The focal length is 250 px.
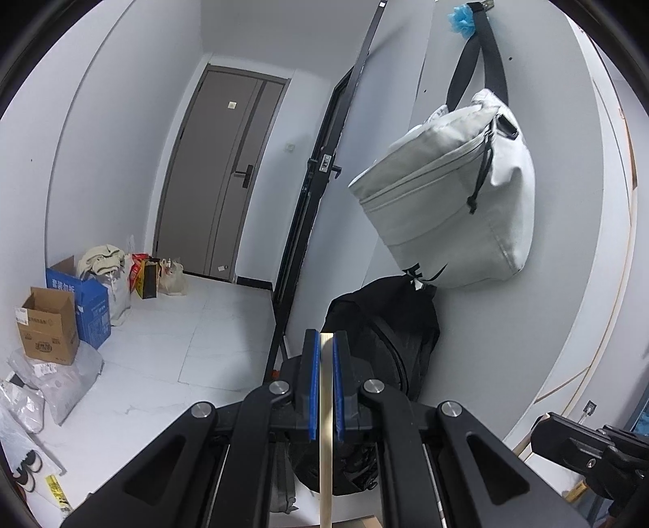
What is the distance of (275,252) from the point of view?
2.290 m

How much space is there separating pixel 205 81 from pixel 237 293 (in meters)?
2.062

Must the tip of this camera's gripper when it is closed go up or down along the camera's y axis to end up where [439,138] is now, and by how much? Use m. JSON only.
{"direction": "up", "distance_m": 0.157}

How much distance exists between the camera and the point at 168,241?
199.9cm

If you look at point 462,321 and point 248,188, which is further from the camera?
point 248,188

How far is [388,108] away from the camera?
72.1 cm

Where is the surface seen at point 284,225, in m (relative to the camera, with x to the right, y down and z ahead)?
(-0.357, -0.474, 2.237)

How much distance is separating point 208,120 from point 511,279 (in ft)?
7.991

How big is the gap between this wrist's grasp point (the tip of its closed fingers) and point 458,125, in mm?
217

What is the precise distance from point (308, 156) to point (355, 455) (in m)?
2.250

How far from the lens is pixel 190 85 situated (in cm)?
153.2

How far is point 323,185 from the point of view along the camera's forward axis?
30.10 inches

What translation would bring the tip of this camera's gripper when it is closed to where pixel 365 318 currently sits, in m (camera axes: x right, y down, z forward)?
(0.063, 0.027, 0.240)

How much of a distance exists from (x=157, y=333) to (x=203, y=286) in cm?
83.6

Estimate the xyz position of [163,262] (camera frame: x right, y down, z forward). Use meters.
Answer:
(-1.206, -0.112, 1.602)

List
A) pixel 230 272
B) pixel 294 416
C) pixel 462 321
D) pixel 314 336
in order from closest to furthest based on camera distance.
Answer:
1. pixel 294 416
2. pixel 314 336
3. pixel 462 321
4. pixel 230 272

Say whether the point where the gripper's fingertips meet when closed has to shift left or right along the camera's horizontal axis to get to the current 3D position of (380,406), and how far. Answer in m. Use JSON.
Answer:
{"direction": "right", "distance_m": 0.018}

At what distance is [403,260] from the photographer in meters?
0.292

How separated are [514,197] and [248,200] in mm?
2169

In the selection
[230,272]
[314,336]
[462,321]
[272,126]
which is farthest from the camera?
[230,272]

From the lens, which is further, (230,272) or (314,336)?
(230,272)

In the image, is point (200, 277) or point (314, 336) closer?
point (314, 336)

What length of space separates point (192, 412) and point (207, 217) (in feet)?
7.552

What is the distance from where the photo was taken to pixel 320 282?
1.061 metres

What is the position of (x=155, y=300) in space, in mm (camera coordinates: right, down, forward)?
(-1171, 162, 1448)

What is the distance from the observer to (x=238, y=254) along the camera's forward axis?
2.214m

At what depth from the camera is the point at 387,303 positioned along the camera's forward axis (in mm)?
381
